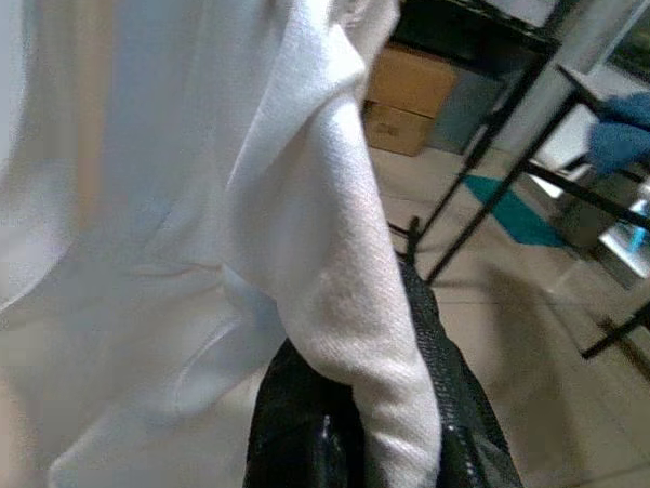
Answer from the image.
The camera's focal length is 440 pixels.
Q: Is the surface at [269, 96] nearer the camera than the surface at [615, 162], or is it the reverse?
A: Of the surface at [615, 162] and the surface at [269, 96], the one nearer the lens is the surface at [269, 96].
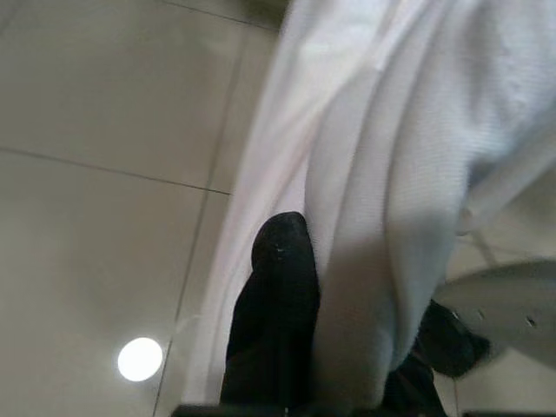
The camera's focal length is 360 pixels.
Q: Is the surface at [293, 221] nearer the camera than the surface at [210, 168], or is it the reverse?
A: Of the surface at [210, 168] and the surface at [293, 221], the one nearer the lens is the surface at [293, 221].
